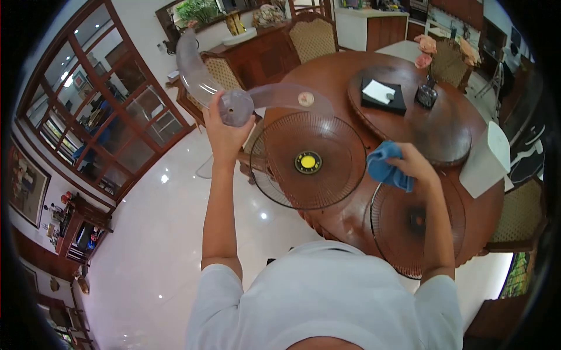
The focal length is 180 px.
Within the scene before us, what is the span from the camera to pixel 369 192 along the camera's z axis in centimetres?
60.5

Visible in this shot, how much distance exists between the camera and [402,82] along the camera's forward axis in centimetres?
77.3

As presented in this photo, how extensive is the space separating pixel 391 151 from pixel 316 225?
38.6 cm

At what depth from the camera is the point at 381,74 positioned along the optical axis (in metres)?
0.836

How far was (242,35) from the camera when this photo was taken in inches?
61.01

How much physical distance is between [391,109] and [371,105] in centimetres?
9.6

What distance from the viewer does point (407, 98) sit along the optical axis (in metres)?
0.682

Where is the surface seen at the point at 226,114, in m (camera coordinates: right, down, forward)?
(-0.107, -0.117, 0.314)

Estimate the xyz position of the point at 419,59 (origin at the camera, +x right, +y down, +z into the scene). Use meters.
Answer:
(0.595, -0.511, 0.487)

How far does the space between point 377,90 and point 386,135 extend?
0.264m

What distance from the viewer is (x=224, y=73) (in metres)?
1.019

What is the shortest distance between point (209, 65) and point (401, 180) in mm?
1171

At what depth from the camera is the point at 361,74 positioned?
2.763ft

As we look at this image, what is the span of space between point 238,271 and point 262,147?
0.562m

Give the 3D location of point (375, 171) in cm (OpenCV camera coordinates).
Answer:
(21.6, -1.2, 38.4)

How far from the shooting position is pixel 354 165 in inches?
25.89

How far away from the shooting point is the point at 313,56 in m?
1.291
